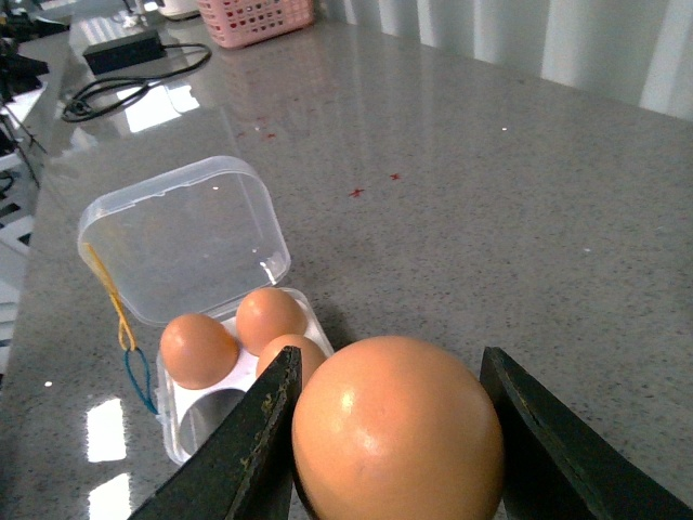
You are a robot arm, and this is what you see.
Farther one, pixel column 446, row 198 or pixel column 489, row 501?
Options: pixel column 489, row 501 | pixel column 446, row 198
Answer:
pixel column 446, row 198
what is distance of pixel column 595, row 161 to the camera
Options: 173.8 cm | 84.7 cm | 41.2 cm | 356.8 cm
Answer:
41.2 cm
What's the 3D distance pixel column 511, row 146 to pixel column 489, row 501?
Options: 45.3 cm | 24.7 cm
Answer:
45.3 cm
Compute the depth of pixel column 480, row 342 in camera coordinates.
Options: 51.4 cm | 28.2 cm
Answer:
28.2 cm
